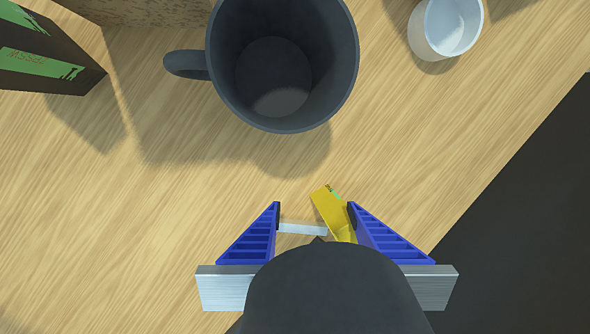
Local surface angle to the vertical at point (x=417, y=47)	0°
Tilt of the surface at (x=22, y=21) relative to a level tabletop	90°
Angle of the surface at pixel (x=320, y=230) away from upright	88°
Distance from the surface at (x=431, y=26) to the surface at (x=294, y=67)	131mm
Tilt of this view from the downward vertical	16°
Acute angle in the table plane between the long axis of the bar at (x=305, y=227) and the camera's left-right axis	10°
